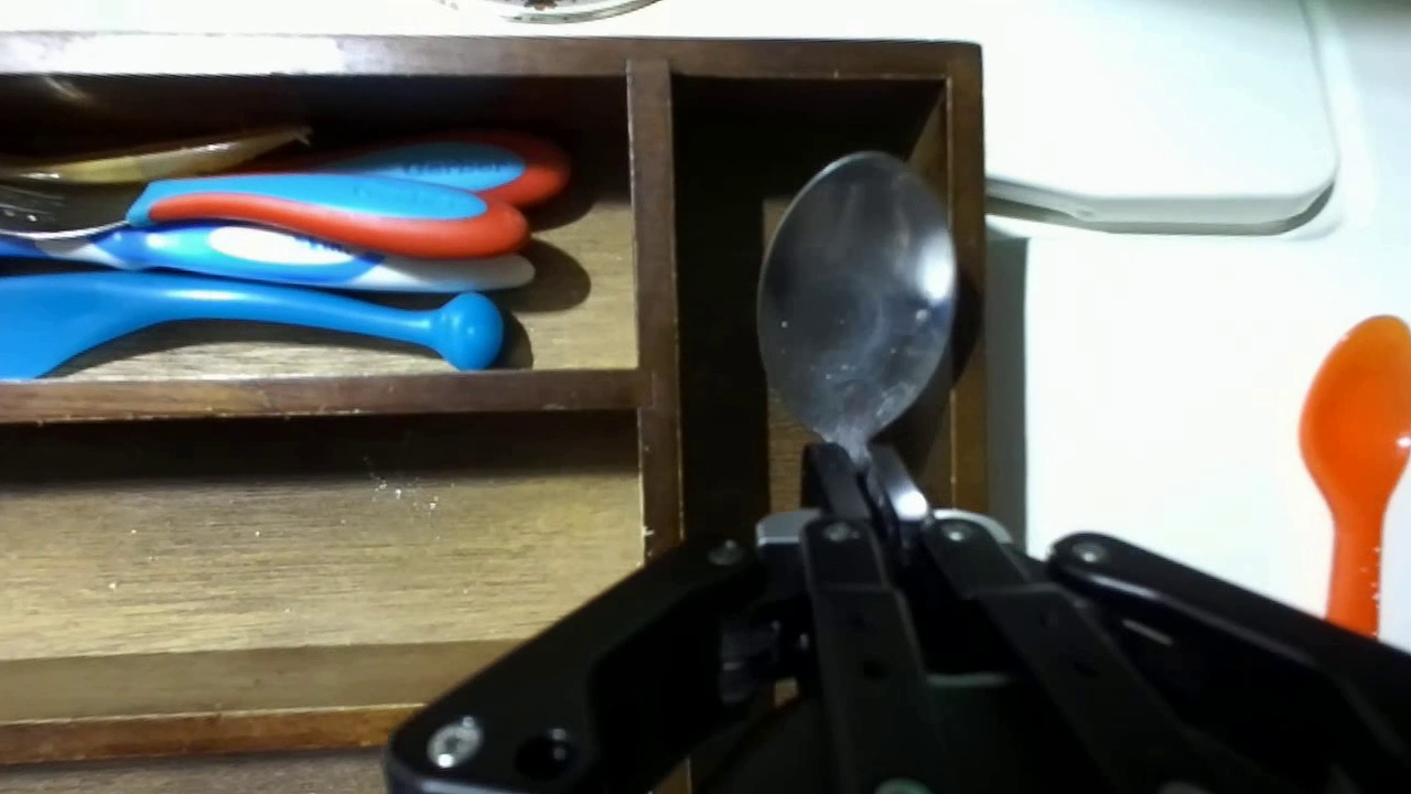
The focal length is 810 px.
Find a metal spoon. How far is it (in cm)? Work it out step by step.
Pixel: (859, 291)
Edge pixels: (812, 430), (923, 179)
Size in the image = sqrt((923 - 812)^2 + (430 - 179)^2) = 274 px
Real size ≈ 5.7 cm
Depth = focal length * real size / size in the image = 810 * 5.7 / 274 = 16.9 cm
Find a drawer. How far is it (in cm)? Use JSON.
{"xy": [967, 120], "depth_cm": 17.7}
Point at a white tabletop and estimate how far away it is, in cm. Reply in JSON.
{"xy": [1159, 387], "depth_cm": 23.6}
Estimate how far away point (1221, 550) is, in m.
0.238
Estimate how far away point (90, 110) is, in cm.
18.1
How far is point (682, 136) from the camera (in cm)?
20.6
